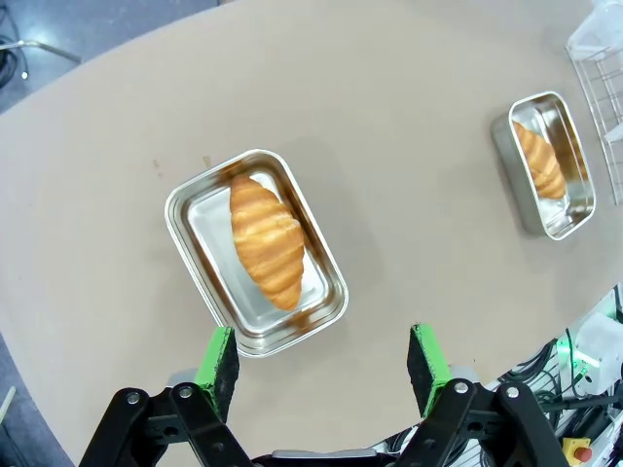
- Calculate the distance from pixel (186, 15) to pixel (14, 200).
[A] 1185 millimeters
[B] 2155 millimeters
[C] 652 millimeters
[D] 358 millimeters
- [A]
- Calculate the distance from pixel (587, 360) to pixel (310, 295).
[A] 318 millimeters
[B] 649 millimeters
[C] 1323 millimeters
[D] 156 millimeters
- [B]
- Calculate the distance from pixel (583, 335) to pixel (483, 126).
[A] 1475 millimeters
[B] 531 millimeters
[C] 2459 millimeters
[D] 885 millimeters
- [B]
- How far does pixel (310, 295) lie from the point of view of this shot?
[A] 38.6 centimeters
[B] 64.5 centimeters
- [A]
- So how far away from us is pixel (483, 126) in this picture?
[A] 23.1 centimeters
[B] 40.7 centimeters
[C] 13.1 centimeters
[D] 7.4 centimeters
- [B]
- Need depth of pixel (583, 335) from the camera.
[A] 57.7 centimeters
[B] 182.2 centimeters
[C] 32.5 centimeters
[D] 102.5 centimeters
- [A]
